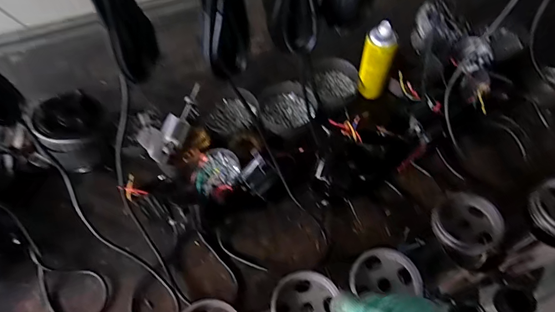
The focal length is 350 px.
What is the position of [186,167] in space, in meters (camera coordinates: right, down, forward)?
(-0.199, 0.027, 0.775)

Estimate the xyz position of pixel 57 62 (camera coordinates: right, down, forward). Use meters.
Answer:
(-0.654, -0.277, 1.077)

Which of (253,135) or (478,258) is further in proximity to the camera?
(253,135)

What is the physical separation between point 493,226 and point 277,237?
0.371 meters

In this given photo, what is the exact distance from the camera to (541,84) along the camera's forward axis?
0.839 m

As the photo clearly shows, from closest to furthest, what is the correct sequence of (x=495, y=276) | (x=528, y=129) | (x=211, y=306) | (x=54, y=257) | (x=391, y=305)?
1. (x=391, y=305)
2. (x=211, y=306)
3. (x=495, y=276)
4. (x=54, y=257)
5. (x=528, y=129)

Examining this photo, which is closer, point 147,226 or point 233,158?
point 147,226

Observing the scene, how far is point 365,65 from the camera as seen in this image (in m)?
0.800

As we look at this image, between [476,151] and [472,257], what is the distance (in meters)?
0.341

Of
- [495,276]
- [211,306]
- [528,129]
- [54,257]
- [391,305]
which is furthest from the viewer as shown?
[528,129]

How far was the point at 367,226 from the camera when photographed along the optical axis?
0.679 meters

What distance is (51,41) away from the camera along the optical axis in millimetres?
1052

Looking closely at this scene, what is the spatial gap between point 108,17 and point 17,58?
852 millimetres

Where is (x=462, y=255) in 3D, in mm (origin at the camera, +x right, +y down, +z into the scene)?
(263, 142, 495)

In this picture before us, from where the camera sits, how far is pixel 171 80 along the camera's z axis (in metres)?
0.903

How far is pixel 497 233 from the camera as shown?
486 millimetres

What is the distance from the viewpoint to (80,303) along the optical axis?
63.7 centimetres

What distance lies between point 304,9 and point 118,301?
58.1 centimetres

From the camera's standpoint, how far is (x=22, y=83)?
3.460 ft

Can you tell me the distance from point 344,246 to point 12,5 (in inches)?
83.44

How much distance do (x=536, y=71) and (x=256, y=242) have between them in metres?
0.760

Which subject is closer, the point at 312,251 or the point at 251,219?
the point at 312,251

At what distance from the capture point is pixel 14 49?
40.08 inches
